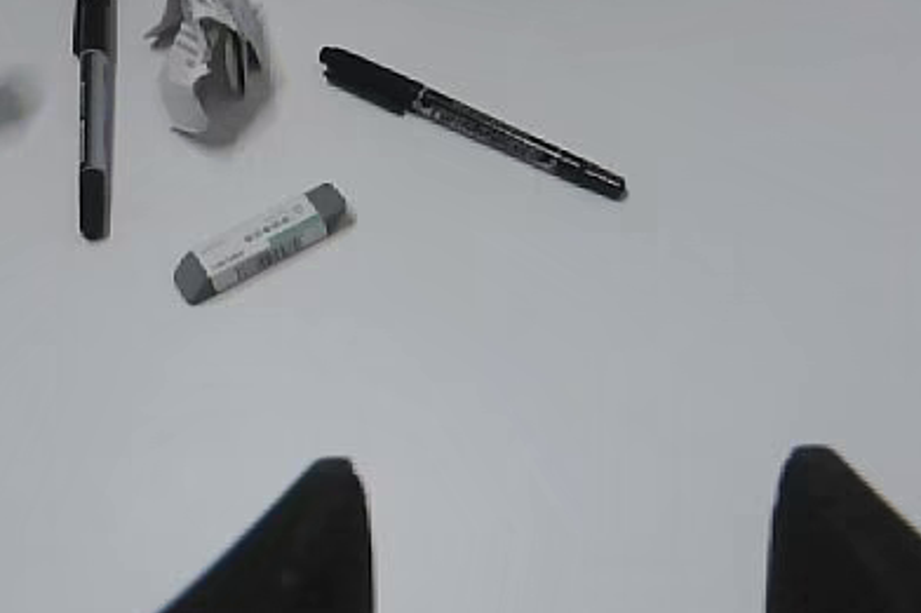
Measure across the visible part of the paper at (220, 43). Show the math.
Physical size ≈ 3.9 cm
Edges: (168, 56), (262, 33)
Size in the image = √((262 − 168)² + (56 − 33)²) = 97 px
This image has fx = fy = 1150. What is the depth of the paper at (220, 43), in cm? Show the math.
Distance = focal length × physical size ÷ size in the image = 1150 × 3.9 ÷ 97 = 46.2 cm
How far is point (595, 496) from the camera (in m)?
0.36
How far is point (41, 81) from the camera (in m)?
0.47
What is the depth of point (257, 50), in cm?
46.3
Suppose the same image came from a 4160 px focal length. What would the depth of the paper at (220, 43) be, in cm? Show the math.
Distance = focal length × physical size ÷ size in the image = 4160 × 3.9 ÷ 97 = 167.3 cm
